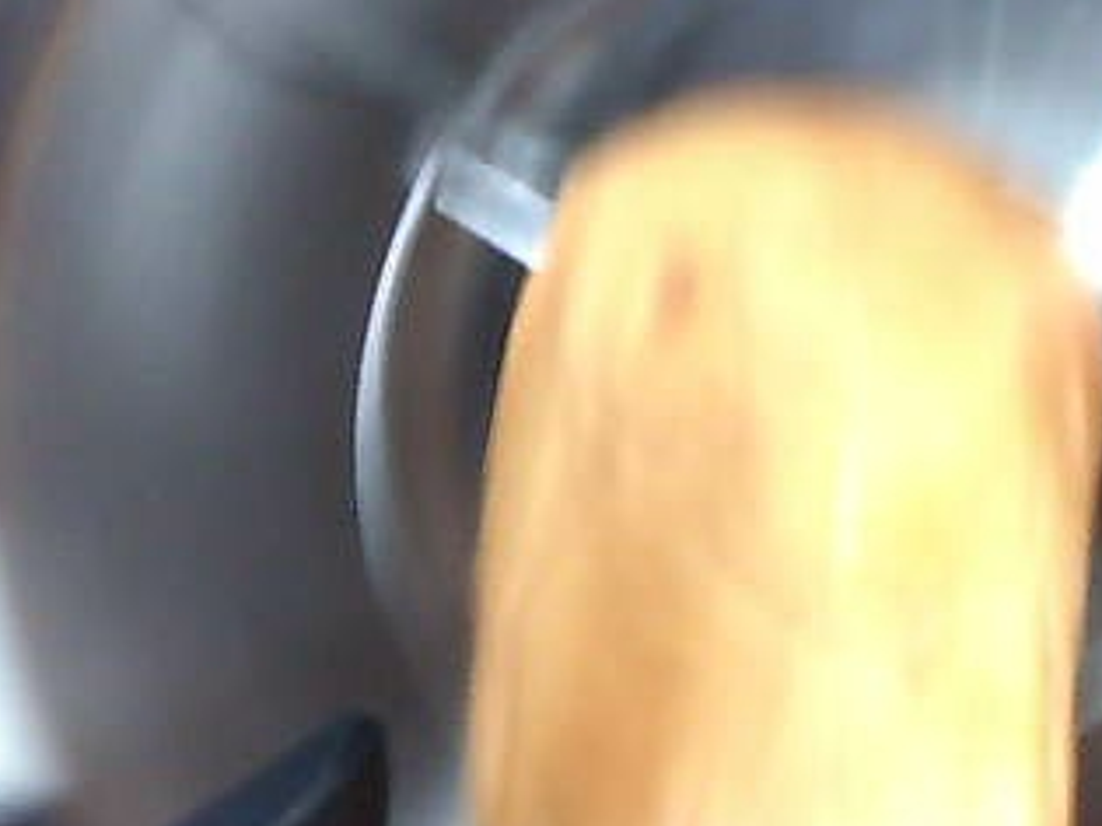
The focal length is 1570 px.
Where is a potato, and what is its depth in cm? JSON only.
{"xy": [792, 670], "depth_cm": 10.5}
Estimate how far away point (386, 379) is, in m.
0.191
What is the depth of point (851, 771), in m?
0.106
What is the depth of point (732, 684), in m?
0.106
